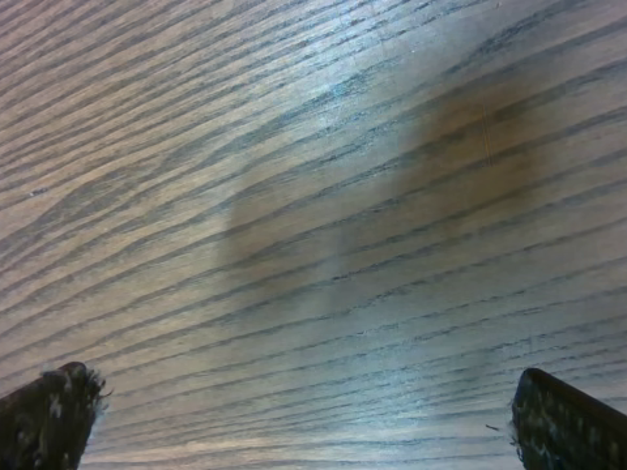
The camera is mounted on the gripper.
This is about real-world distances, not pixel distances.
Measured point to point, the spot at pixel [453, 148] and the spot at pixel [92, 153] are 12.5 centimeters apart.
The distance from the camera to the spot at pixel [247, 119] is 13.6 centimeters.
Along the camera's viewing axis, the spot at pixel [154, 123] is 14.3 centimeters out.
